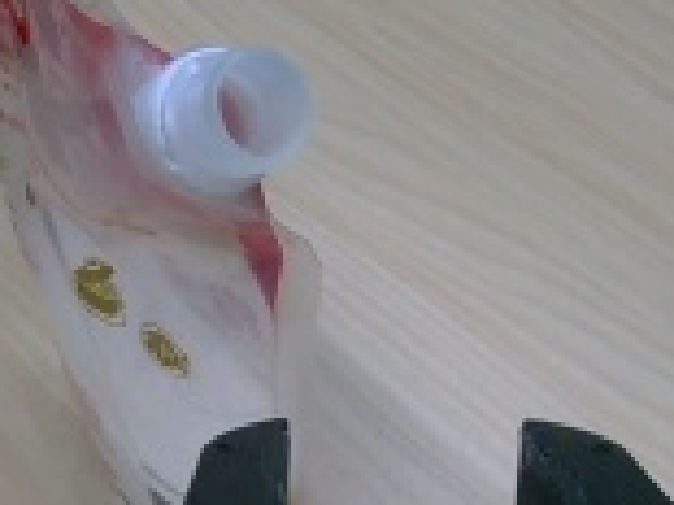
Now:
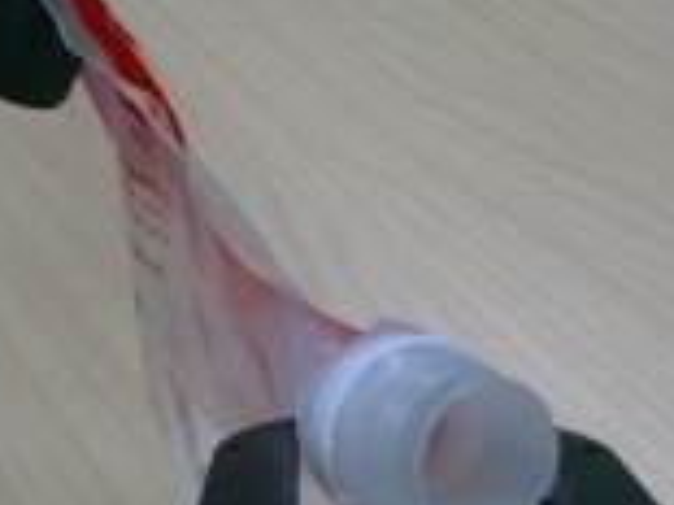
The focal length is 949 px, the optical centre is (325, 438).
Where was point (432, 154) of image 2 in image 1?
[293, 185]
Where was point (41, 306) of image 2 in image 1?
out of view
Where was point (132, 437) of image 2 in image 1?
out of view
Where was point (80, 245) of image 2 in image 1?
out of view
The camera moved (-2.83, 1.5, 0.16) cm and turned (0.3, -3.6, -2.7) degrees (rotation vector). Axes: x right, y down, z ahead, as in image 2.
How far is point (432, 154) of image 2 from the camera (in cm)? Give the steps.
In image 1: (293, 185)
Lens distortion: small
Without the rotation = (293, 185) rotated by (-0.3, 3.6, 2.7) degrees = (364, 190)
Parallax in x = 364 - 432 = -68 px
Pixels from centre = 364 - 325 = 39 px
Depth = (focal length × move right - pixels from centre × move ahead) / parallax = (949 × (-2.83) - 39 × 0.16) / (-68) = (-2685.67 - 6.24) / (-68) = -2691.91 / (-68) = 39.6 cm
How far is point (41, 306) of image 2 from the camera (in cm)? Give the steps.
In image 1: out of view, so can't triangulate
Depth ≈ 36.4 cm
